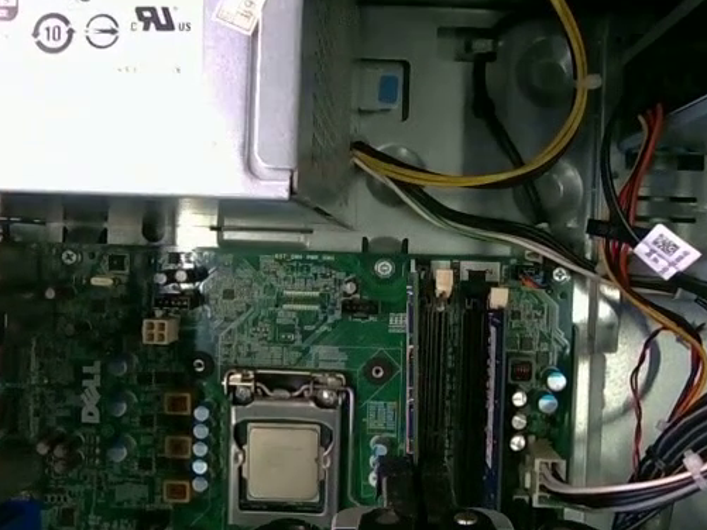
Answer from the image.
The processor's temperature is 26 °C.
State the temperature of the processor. The processor's temperature is 26 °C.
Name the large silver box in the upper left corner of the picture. A power supply
Looking at this photo, what's the depth of the spot at pixel (216, 330)? A rough figure will do. Roughly 237 mm from the viewpoint.
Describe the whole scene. The inside of an open desktop computer is seen from above, with a green circuit board fitted in a metal case. A silver metal box with printed markings fills the upper left, and bundles of coloured cables run along the right side. Dark gripper parts show at the bottom edge.
